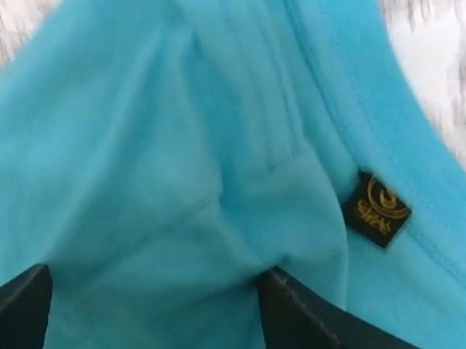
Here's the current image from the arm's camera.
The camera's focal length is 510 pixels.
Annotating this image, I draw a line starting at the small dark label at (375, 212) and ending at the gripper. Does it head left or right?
Left.

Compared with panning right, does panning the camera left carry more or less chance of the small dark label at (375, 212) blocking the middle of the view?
Less.

